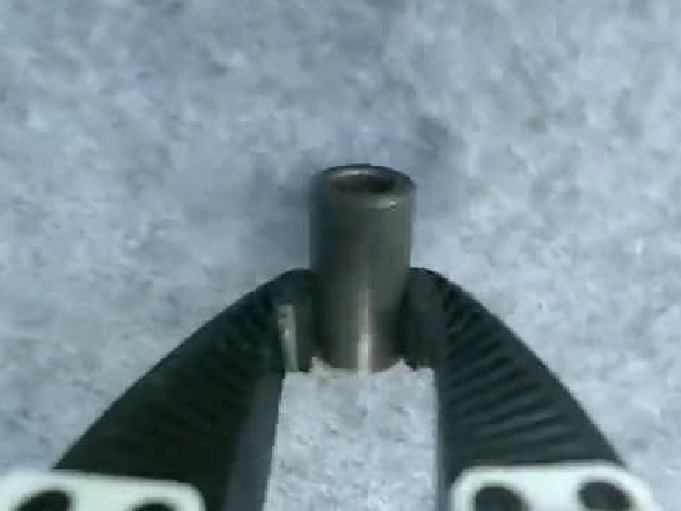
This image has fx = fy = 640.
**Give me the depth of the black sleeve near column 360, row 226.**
about 4.1 in

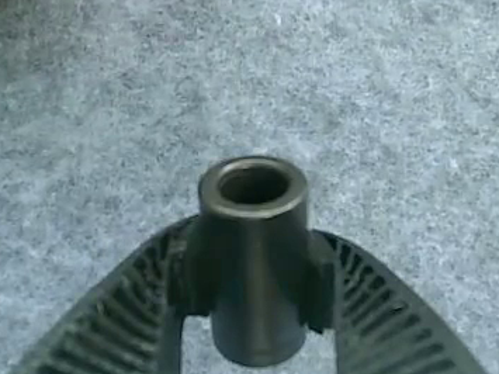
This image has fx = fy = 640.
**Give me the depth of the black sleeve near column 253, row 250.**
about 4.1 in

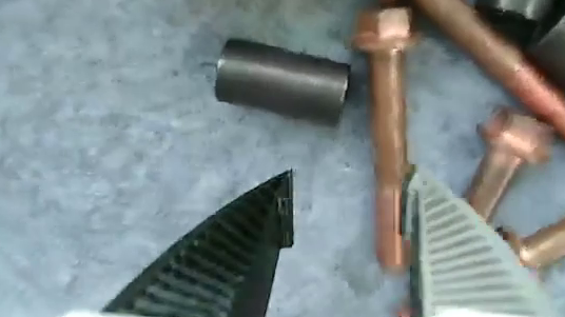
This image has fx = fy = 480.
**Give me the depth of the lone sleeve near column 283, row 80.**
about 4.6 in

